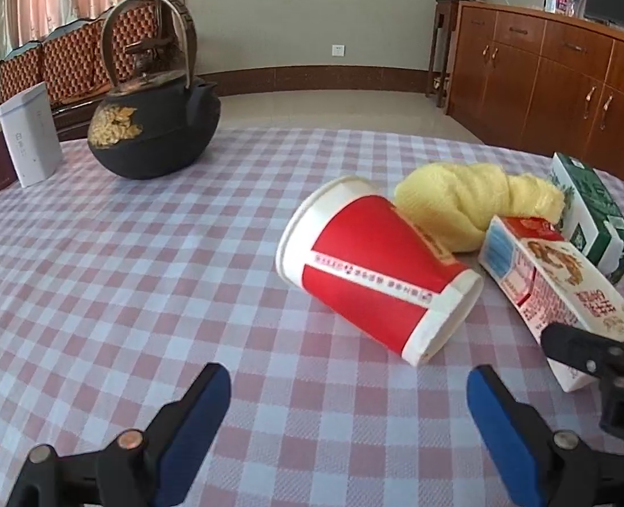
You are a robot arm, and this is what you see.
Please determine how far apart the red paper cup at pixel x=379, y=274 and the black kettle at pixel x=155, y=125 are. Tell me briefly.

25.2 cm or so.

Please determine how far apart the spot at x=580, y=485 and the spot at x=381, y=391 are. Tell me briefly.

10.9 cm or so.

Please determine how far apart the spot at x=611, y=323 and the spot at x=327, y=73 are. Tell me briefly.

251.0 cm or so.

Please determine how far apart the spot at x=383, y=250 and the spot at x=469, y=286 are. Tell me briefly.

3.9 cm or so.

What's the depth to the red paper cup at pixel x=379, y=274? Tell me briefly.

I'd say 14.1 cm.

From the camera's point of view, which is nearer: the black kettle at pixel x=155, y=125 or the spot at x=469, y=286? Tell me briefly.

Closer: the spot at x=469, y=286

